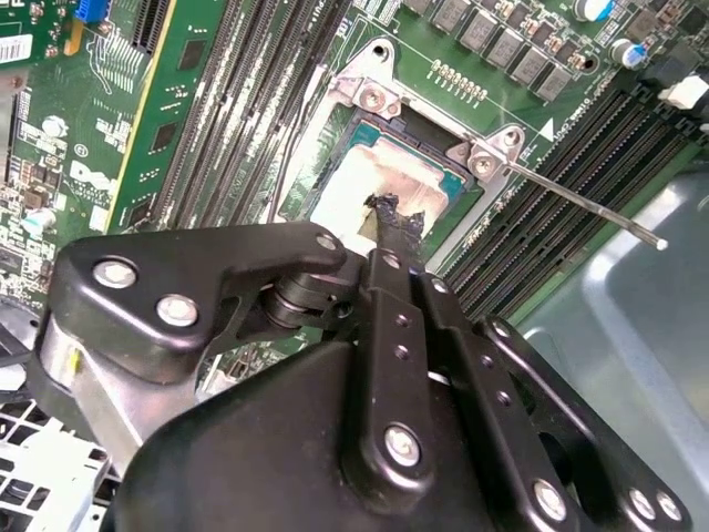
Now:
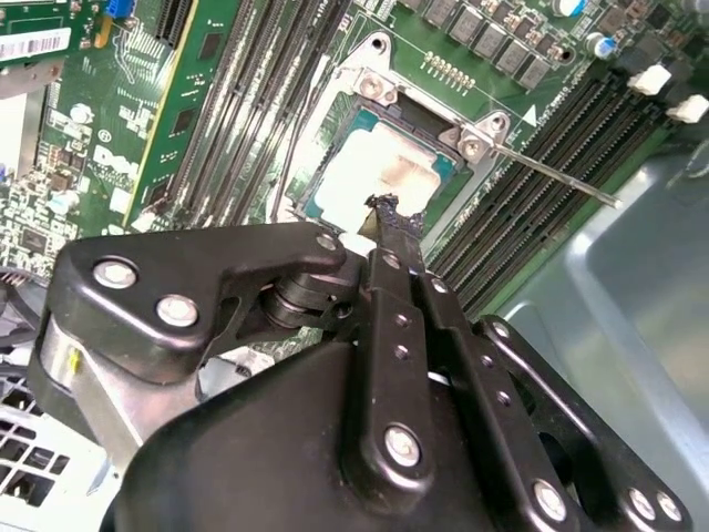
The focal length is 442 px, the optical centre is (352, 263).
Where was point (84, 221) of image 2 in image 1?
[62, 240]
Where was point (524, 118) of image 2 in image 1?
[541, 132]
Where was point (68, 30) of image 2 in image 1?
[29, 37]
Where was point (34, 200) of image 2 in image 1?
[8, 218]
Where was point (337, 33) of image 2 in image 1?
[334, 40]
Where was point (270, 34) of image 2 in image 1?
[260, 41]
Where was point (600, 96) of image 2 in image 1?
[626, 109]
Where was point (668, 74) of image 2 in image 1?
[705, 86]
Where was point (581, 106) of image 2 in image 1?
[603, 120]
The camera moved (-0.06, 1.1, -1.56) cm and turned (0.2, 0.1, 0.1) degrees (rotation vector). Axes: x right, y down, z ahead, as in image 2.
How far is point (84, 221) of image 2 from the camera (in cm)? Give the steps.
In image 1: (62, 240)
Lens distortion: small
With the camera's turn undone = (62, 240) rotated by (-0.2, -0.1, -0.1) degrees = (61, 242)
Parallax in x = 61 - 84 = -23 px
Pixels from centre = 61 - 352 = -291 px
Depth = (focal length · move right - pixels from centre · move ahead) / parallax = (442 · (-0.06) - (-291) · (-1.56)) / (-23) = (-26.52 - 453.96) / (-23) = -480.48 / (-23) = 20.9 cm
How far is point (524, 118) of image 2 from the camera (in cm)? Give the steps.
In image 1: (541, 132)
Lens distortion: small
With the camera's turn undone = (541, 132) rotated by (-0.2, -0.1, -0.1) degrees = (540, 133)
Parallax in x = 540 - 524 = 16 px
Pixels from centre = 540 - 352 = 188 px
Depth = (focal length · move right - pixels from centre · move ahead) / parallax = (442 · (-0.06) - 188 · (-1.56)) / 16 = (-26.52 - (-293.28)) / 16 = 266.76 / 16 = 16.7 cm
